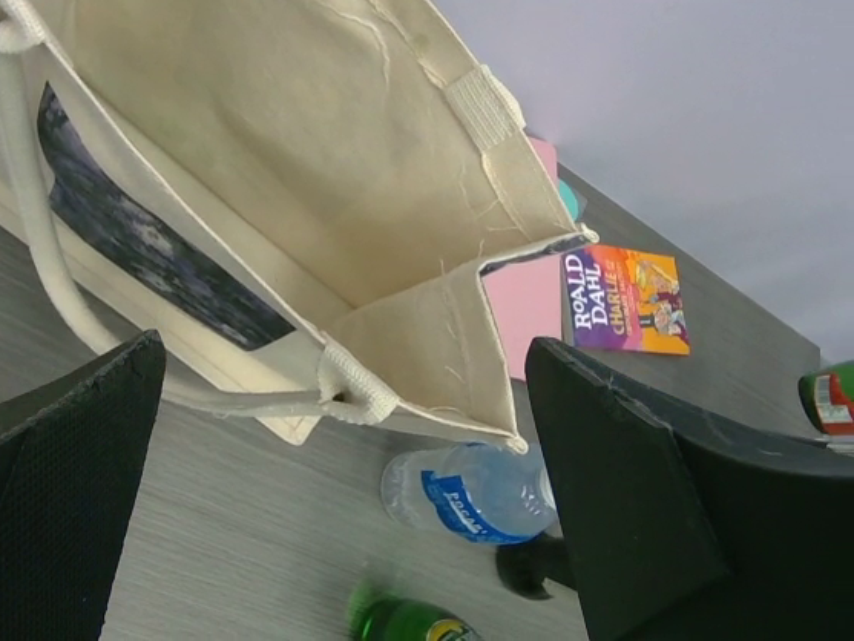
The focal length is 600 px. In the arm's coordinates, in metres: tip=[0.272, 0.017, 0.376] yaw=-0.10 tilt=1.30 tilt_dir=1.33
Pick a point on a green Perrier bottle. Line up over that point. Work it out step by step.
Green Perrier bottle: pixel (379, 617)
Spot straight below the gripper: (144, 468)
Gap right in the picture: about 0.184 m
Gap up in the picture: about -0.107 m
Picture right, in the arm's axes = (cos(yaw), sin(yaw)) = (cos(-0.10), sin(-0.10)) = (0.995, -0.100)
Picture up, in the arm's axes = (-sin(yaw), cos(yaw)) = (0.100, 0.995)
Move = gap right * picture right + gap up * picture up = 0.184 * (0.995, -0.100) + (-0.107) * (0.100, 0.995) = (0.172, -0.125) m
Target = tip + move = (0.272, 0.017) + (0.172, -0.125) = (0.444, -0.108) m
Length of the move = sqrt(0.172^2 + (-0.125)^2) = 0.213 m
Already lined up (within 0.02 m)? 0.213 >= 0.02, so no
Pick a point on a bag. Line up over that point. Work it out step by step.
Bag: pixel (232, 131)
Spot straight below the gripper: (144, 468)
Gap right in the picture: about 0.022 m
Gap up in the picture: about 0.244 m
Picture right, in the arm's axes = (cos(yaw), sin(yaw)) = (cos(-0.10), sin(-0.10)) = (0.995, -0.100)
Picture up, in the arm's axes = (-sin(yaw), cos(yaw)) = (0.100, 0.995)
Move = gap right * picture right + gap up * picture up = 0.022 * (0.995, -0.100) + 0.244 * (0.100, 0.995) = (0.046, 0.241) m
Target = tip + move = (0.272, 0.017) + (0.046, 0.241) = (0.318, 0.258) m
Length of the move = sqrt(0.046^2 + 0.241^2) = 0.245 m
Already lined up (within 0.02 m)? 0.245 >= 0.02, so no
